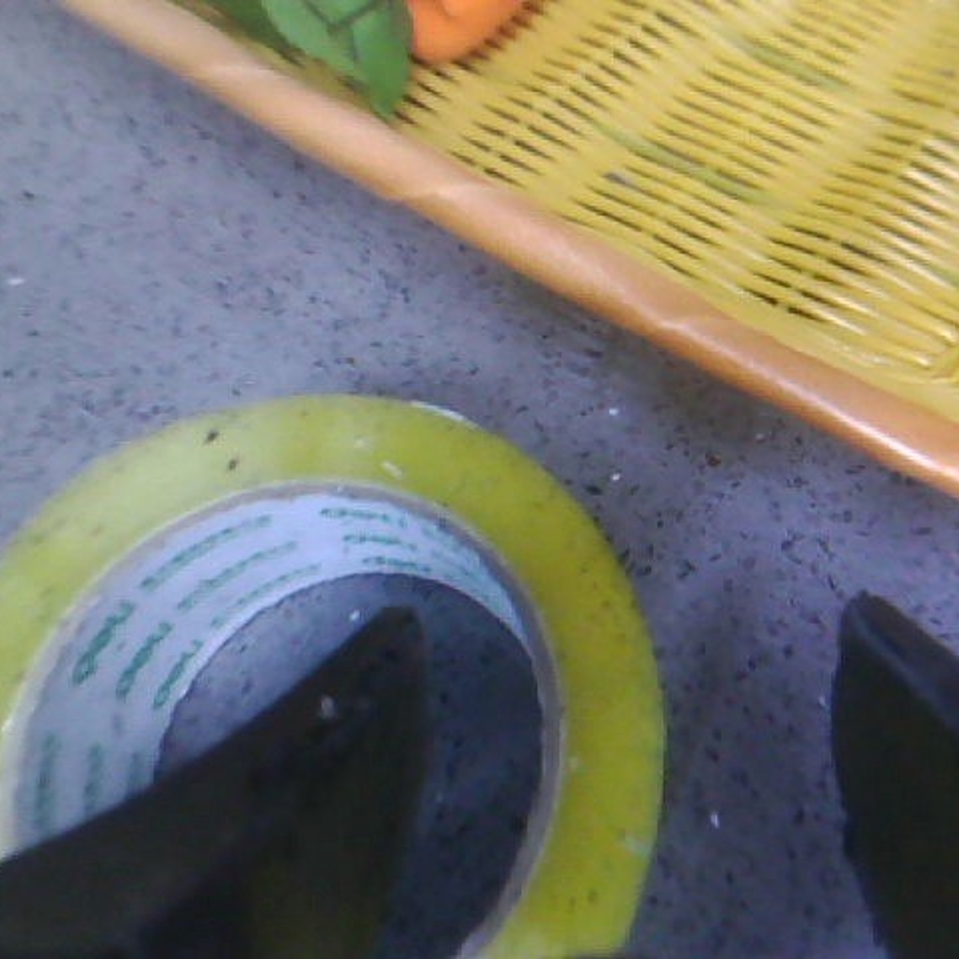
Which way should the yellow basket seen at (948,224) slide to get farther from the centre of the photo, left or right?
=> right
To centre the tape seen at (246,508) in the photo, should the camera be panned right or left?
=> left
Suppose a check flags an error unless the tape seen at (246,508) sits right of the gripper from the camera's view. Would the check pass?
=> no
